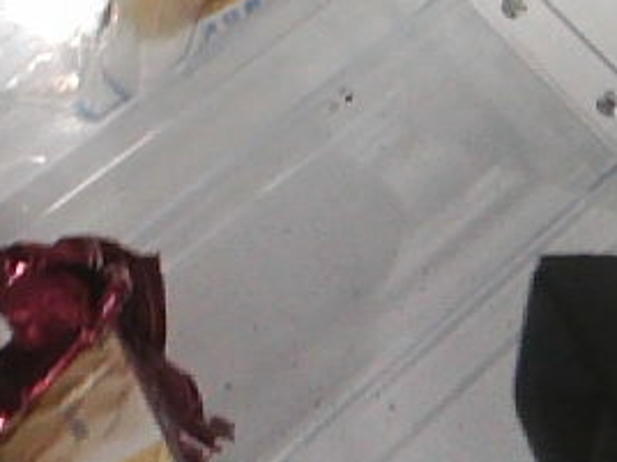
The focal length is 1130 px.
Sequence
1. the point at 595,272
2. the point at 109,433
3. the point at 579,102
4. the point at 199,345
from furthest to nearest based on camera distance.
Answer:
1. the point at 579,102
2. the point at 199,345
3. the point at 109,433
4. the point at 595,272

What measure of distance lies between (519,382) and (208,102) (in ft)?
0.935

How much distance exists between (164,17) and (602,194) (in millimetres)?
198

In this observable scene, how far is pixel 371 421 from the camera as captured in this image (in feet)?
1.196

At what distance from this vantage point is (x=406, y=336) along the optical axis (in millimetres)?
373

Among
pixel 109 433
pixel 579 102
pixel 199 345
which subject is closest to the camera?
pixel 109 433

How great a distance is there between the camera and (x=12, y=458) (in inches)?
9.10

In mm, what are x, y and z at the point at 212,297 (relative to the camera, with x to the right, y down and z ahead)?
(-31, 21, 366)

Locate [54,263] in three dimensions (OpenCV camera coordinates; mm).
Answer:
(-53, 7, 237)

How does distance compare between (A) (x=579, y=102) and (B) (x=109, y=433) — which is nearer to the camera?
(B) (x=109, y=433)

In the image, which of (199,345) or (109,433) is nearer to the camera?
(109,433)

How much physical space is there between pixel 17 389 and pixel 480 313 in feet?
0.622

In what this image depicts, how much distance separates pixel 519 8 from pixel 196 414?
0.643ft

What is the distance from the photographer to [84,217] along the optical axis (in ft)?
1.201

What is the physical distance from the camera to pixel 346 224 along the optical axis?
379 mm

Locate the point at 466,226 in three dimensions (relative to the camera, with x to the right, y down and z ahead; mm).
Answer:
(52, -2, 386)

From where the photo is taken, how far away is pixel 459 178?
390 mm

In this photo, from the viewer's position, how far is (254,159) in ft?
1.249

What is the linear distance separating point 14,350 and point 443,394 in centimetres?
17.6

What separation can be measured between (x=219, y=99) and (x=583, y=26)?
0.439 feet

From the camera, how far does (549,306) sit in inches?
4.10

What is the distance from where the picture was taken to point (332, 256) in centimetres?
37.6

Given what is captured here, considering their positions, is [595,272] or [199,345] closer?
[595,272]
